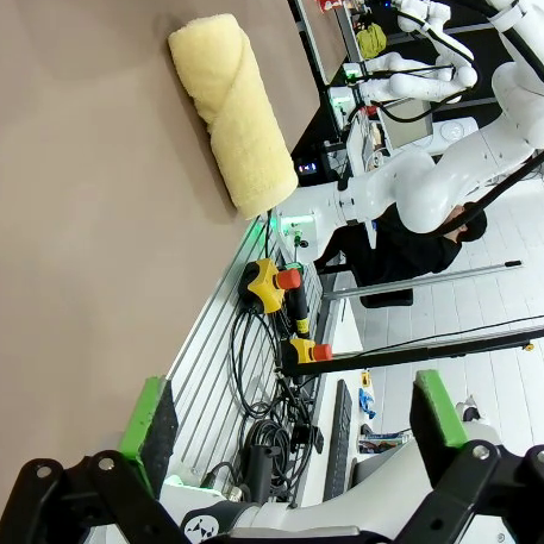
The real width of the yellow towel is roughly 3 inches.
